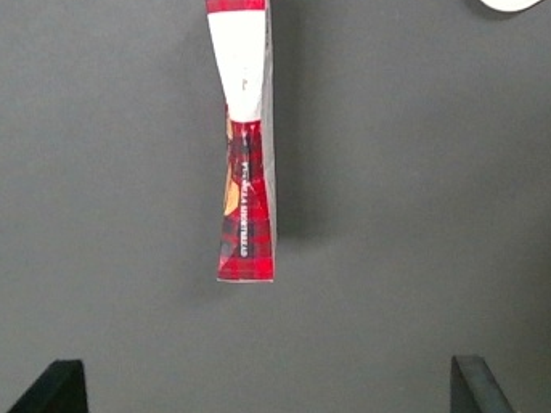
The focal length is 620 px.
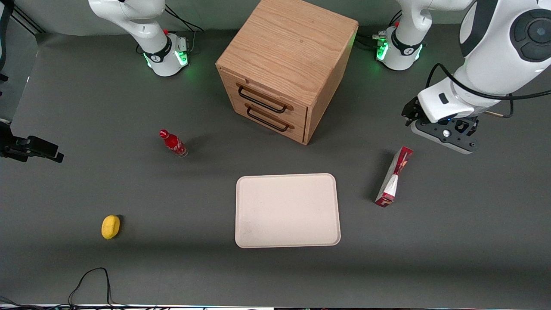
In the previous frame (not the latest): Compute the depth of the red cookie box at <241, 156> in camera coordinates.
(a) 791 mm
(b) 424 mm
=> (b) 424 mm
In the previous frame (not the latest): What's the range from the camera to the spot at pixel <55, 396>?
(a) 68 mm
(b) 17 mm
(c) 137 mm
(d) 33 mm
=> (c) 137 mm
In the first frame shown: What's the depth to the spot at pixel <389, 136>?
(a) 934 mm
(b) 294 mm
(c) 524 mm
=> (c) 524 mm
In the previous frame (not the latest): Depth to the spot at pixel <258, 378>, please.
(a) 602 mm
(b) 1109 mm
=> (a) 602 mm
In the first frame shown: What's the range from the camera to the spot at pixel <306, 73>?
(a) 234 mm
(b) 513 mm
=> (b) 513 mm
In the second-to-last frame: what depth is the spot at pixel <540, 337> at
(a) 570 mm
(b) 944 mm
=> (a) 570 mm
